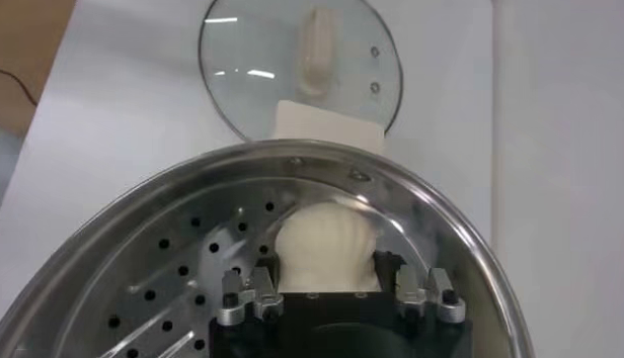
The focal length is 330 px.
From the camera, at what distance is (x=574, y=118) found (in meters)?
0.419

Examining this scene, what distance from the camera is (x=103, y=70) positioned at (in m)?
0.386

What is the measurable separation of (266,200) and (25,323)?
0.149 metres

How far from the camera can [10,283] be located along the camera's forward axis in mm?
318

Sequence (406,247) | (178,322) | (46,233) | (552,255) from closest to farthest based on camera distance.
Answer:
(178,322) → (406,247) → (46,233) → (552,255)

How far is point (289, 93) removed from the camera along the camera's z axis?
1.434 ft

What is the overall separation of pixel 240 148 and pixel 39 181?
0.958 ft

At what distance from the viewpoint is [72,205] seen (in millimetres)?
347

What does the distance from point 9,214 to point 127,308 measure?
0.223 metres

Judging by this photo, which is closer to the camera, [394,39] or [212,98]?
[212,98]

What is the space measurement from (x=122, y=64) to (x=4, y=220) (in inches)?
8.07

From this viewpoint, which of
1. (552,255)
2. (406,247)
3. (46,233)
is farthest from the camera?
(552,255)

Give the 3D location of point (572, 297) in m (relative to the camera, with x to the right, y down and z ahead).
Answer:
(0.300, 0.137, 0.375)

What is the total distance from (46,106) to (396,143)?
420mm

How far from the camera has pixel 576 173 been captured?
1.312ft

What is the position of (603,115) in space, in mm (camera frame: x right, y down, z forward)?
(347, -75, 393)

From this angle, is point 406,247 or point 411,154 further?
point 411,154

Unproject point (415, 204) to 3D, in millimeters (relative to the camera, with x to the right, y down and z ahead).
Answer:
(70, 17, 224)

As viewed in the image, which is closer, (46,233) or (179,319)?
(179,319)

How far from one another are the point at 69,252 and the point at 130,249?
65 mm

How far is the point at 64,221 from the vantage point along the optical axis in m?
0.341

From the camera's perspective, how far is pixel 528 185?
0.459 meters

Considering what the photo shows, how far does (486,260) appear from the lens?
8.78 inches
